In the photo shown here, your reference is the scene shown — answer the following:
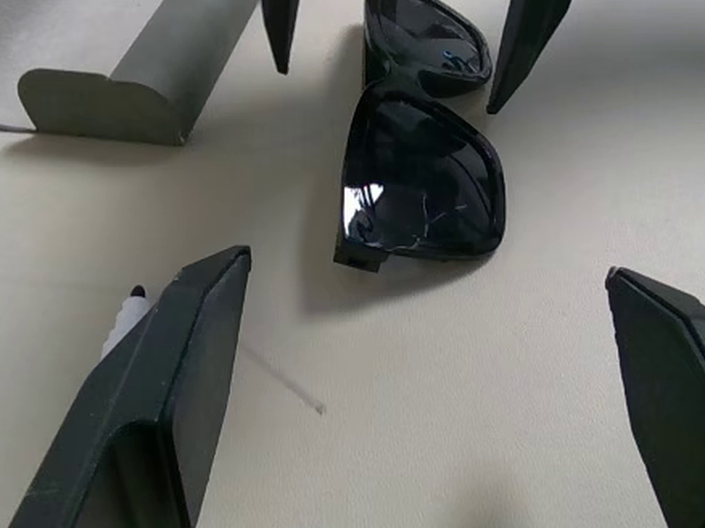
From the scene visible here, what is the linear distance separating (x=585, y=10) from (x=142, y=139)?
191mm

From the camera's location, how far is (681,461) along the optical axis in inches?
3.57

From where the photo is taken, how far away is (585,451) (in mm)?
149

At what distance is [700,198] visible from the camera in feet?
0.645

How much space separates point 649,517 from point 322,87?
17.7 cm

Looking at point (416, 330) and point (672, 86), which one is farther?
point (672, 86)

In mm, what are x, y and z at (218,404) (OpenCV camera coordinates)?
(-22, 23, 105)

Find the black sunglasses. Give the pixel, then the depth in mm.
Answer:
(422, 166), 197 mm

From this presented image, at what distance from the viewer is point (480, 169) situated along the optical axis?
199 millimetres

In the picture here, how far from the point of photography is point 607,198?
0.198 meters

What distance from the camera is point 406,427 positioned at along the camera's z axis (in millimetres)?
155

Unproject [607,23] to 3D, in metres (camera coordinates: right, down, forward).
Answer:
(0.107, -0.101, 0.260)

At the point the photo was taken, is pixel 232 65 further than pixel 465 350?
Yes

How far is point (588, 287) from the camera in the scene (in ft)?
0.583

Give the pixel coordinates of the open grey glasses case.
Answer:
[70, 37]

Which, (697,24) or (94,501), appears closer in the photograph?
(94,501)

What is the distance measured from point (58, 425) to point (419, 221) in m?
0.109

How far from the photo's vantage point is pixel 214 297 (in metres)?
0.103

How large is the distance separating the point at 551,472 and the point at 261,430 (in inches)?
2.73
